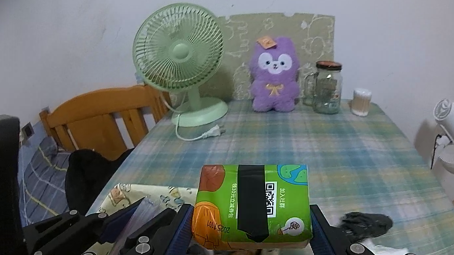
(1) The box @ <247, 206> width in meters?
Solution: Just about 0.067 m.
(2) How far is the box @ <247, 206> from where the picture was taken in meters?
Solution: The camera is 0.116 m from the box @ <247, 206>.
(3) Compute the norm of the vector from the green fan @ <177, 47> to the box @ <247, 206>. I need it in meters.
Solution: Around 0.395 m.
(4) Depth to the green fan, please. I need it in meters.
Solution: About 0.369 m.
